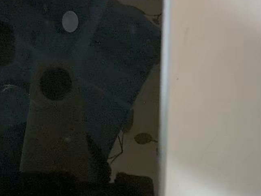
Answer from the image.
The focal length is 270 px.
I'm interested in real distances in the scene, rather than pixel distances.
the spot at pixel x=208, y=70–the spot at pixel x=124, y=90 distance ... 92mm
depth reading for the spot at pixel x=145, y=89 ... 98mm
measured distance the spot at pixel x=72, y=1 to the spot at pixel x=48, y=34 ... 14mm
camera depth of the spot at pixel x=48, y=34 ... 89mm
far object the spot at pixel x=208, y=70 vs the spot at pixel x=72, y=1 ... the spot at pixel x=208, y=70
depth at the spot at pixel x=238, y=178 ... 171mm
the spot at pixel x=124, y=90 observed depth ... 96mm
